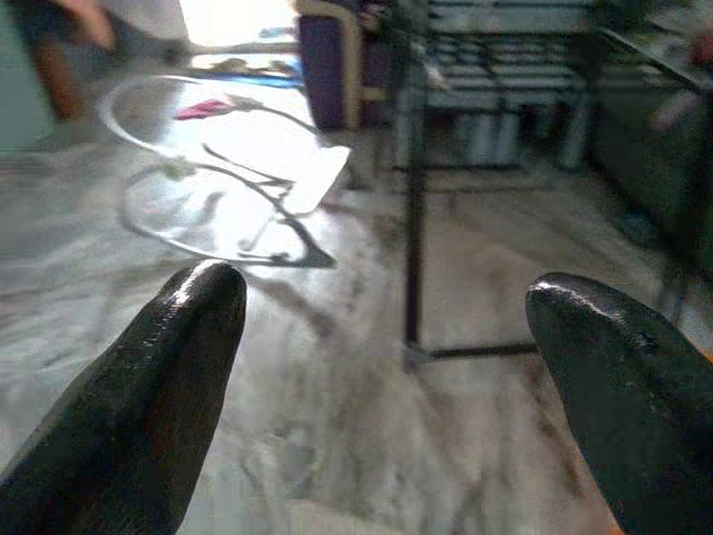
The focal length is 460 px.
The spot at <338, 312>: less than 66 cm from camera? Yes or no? No.
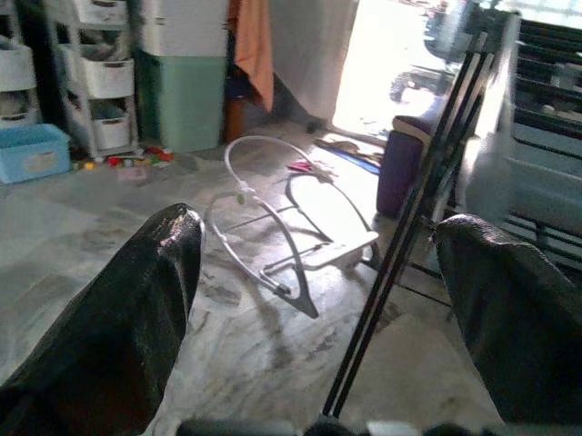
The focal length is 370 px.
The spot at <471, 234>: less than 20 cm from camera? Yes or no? Yes.
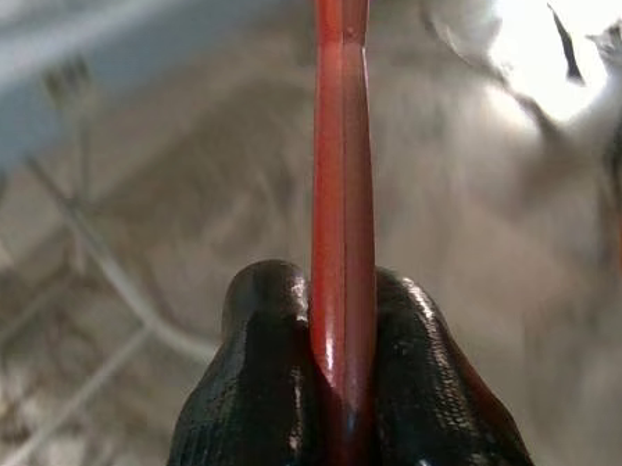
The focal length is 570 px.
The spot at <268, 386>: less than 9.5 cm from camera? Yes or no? Yes.
